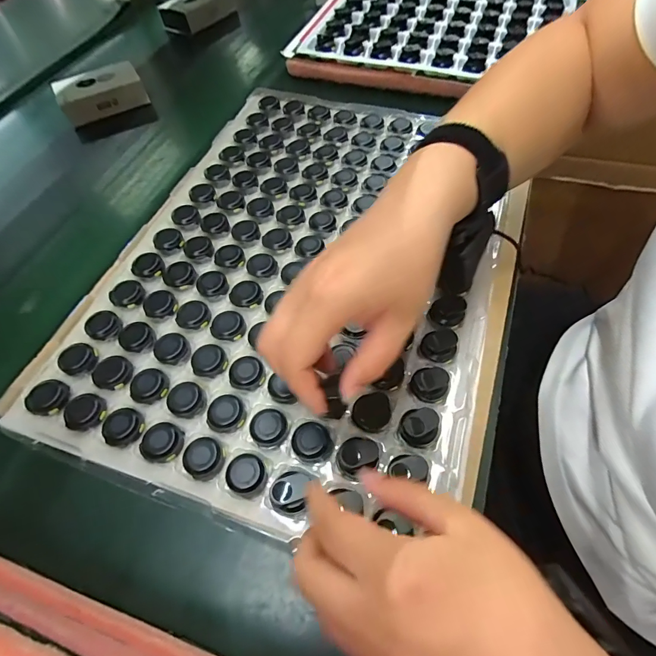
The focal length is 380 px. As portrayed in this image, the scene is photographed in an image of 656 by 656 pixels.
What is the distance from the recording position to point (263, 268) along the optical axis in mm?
376

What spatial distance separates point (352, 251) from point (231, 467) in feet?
0.590

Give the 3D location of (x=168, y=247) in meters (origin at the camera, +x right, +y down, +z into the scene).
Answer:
(-0.163, -0.081, 0.394)

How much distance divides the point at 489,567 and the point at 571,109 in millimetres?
301

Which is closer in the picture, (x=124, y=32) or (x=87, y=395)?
(x=87, y=395)

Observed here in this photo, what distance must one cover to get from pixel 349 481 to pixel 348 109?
1.549 feet

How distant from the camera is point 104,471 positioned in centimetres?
28.5

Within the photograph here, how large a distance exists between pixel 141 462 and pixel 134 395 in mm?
56

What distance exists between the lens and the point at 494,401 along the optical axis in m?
0.318

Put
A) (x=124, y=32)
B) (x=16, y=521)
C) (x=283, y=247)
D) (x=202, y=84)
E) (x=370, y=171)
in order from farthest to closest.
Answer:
(x=124, y=32), (x=202, y=84), (x=370, y=171), (x=283, y=247), (x=16, y=521)

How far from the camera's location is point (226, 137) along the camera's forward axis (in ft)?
1.623

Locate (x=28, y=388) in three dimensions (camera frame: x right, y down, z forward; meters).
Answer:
(-0.248, 0.051, 0.313)

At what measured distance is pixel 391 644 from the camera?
148mm

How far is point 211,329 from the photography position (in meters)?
0.346

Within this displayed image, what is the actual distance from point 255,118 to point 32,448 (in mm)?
454

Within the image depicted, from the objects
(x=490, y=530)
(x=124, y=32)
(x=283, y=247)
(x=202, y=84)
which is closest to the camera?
(x=490, y=530)

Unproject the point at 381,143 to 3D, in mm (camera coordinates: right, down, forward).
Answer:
(66, -226, 482)

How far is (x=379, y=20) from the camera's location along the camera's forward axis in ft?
1.944

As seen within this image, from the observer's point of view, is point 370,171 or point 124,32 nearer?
point 370,171

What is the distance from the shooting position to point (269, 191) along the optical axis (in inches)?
17.32

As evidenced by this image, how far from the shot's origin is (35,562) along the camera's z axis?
255 millimetres

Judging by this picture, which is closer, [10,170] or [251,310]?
[251,310]

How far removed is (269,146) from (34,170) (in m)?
0.346
